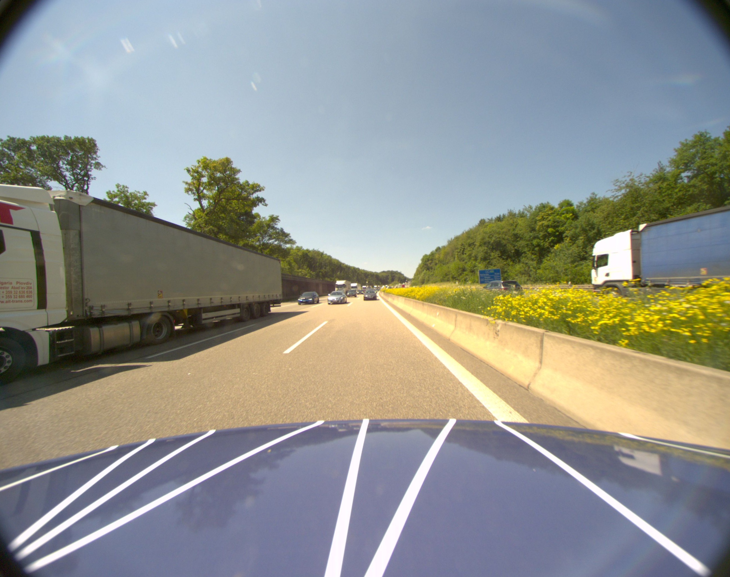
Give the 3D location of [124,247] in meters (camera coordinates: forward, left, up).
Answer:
(7.06, 6.65, 1.21)

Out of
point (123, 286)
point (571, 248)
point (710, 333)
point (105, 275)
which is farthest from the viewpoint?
point (571, 248)

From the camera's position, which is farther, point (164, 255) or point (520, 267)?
point (520, 267)

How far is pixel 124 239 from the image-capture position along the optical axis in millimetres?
7049

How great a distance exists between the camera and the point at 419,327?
10.5 meters

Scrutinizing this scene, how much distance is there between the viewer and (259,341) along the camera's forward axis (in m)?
8.64

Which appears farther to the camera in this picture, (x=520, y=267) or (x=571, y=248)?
(x=520, y=267)

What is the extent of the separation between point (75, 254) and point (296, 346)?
5.58 meters

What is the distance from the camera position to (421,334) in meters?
8.89

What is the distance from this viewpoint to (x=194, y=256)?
9895mm

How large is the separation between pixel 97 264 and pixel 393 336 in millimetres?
8282

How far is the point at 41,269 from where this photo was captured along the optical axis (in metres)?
5.19

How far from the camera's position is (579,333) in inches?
137

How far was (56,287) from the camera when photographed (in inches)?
218

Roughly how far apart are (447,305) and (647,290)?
11.3m

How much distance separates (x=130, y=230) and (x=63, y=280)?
2.15m

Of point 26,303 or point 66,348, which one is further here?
point 66,348

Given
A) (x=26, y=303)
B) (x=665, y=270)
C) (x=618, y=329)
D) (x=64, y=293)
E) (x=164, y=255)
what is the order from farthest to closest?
(x=665, y=270) → (x=164, y=255) → (x=64, y=293) → (x=26, y=303) → (x=618, y=329)

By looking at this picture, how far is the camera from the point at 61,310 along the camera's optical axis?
18.4 feet

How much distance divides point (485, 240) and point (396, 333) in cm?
6580

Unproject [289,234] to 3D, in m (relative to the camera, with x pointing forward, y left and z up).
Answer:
(57.78, 17.22, 12.83)

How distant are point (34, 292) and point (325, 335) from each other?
689cm

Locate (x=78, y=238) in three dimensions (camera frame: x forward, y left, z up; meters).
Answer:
(5.97, 6.71, 1.24)
